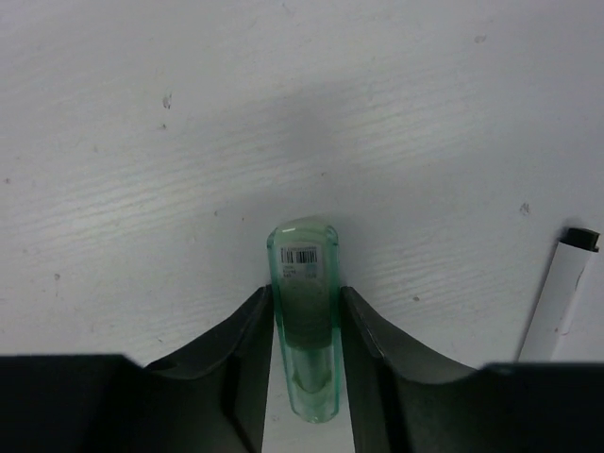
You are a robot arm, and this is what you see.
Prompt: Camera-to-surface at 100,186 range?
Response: 14.4cm

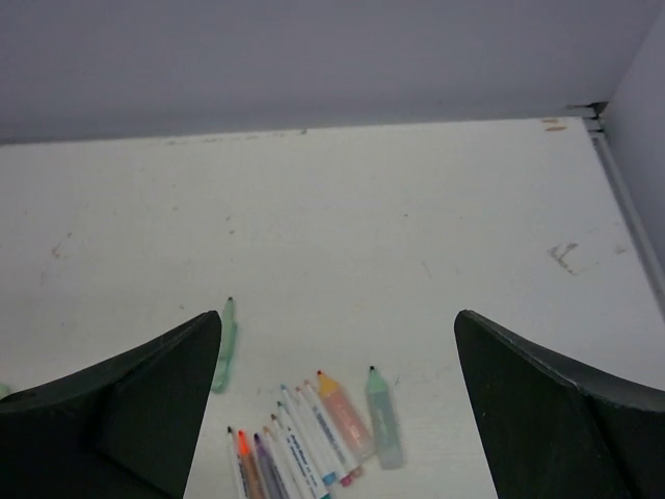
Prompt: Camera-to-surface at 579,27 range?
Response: 56.3cm

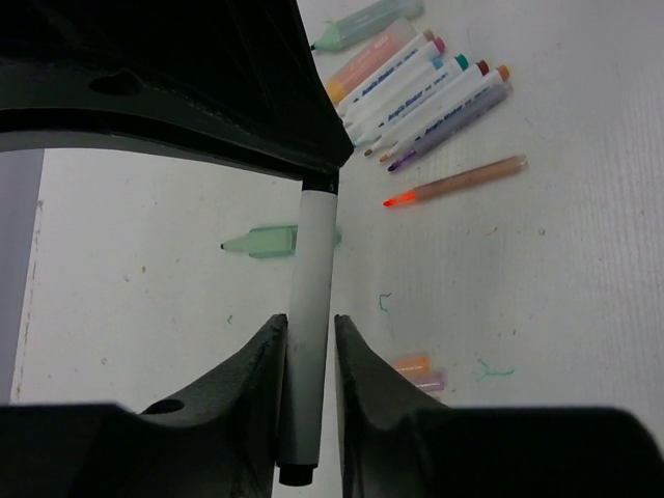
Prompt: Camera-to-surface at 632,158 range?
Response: 25.8cm

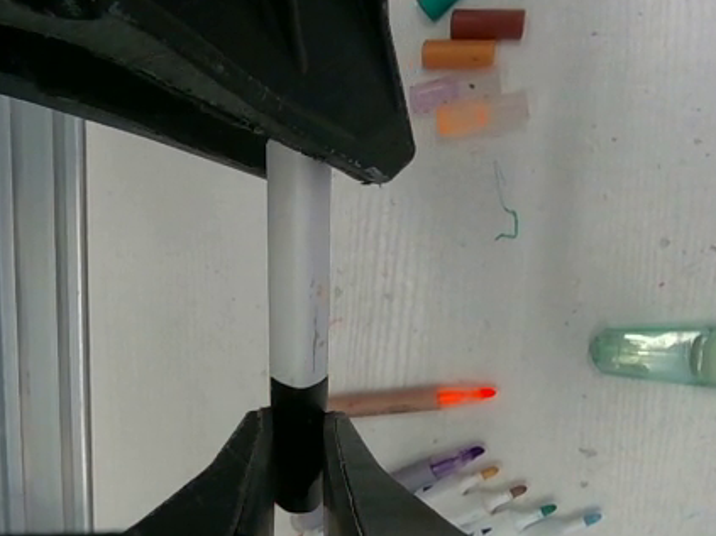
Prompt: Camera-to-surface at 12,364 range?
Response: 37.8cm

